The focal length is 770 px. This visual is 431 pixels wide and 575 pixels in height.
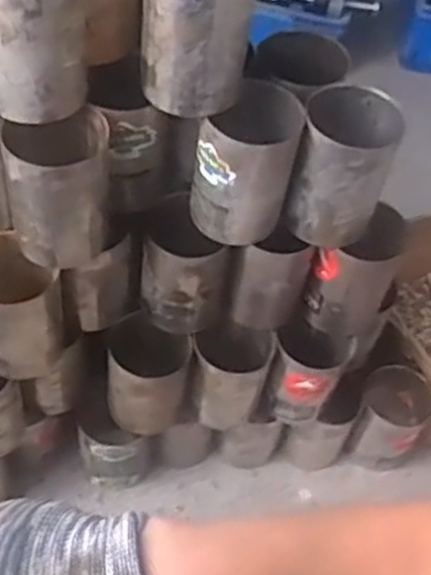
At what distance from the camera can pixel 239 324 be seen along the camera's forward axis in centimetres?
86.5

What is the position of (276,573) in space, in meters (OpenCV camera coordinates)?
(0.029, 0.133, 0.355)

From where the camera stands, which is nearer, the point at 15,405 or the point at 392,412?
the point at 15,405

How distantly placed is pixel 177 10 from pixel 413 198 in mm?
1310

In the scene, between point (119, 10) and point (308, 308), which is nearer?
point (119, 10)

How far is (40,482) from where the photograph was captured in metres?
0.992

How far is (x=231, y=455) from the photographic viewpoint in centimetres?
100.6

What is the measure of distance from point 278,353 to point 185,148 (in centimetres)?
24.9

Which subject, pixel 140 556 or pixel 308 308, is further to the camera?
pixel 308 308

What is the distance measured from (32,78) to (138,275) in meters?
0.260

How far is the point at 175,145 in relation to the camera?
78.1cm

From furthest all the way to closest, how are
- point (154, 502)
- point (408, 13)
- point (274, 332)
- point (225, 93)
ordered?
point (408, 13) → point (154, 502) → point (274, 332) → point (225, 93)

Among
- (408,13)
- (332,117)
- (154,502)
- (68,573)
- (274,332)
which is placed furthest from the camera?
(408,13)

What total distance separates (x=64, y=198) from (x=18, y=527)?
1.255ft

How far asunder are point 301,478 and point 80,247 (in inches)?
19.22

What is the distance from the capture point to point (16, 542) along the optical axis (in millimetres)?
334

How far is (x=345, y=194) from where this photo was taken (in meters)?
0.726

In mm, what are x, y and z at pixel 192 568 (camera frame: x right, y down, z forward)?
(-10, 123, 331)

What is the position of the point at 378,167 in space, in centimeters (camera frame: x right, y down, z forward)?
(15.2, -11.2, 73.2)

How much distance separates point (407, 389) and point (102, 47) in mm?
612

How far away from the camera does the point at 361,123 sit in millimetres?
757

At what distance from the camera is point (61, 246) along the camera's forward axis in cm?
71.6

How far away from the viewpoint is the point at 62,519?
343 millimetres
